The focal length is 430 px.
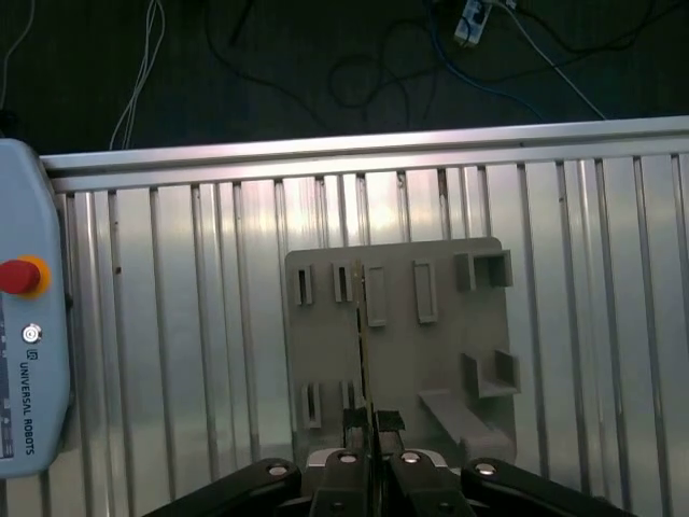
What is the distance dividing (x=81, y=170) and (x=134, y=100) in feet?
3.174

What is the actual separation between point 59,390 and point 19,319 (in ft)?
0.232

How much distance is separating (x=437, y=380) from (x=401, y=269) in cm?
11.0

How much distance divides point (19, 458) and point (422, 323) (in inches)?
14.67

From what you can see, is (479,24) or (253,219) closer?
(253,219)

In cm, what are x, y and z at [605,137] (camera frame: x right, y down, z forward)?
(26.3, -12.7, 42.2)

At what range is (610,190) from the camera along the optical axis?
419 millimetres

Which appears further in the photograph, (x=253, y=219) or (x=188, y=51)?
(x=188, y=51)

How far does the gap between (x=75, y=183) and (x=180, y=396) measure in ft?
0.738

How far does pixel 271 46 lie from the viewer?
122.8cm

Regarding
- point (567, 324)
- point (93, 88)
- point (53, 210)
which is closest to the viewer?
point (53, 210)

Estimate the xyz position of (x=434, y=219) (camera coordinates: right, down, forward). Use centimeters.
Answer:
(8.9, -4.4, 41.3)

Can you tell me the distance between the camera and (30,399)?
365 mm

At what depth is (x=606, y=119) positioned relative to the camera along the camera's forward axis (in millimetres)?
1270

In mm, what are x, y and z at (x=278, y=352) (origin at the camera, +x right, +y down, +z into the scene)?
(-61, 83, 404)

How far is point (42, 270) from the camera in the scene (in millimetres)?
368

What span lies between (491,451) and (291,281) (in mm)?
213

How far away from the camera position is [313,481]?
105 millimetres

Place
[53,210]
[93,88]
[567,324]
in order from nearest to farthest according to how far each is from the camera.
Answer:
[53,210], [567,324], [93,88]

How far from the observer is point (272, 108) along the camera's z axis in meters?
1.225

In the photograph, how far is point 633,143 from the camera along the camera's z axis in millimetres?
421

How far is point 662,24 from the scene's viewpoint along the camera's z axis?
4.230 feet
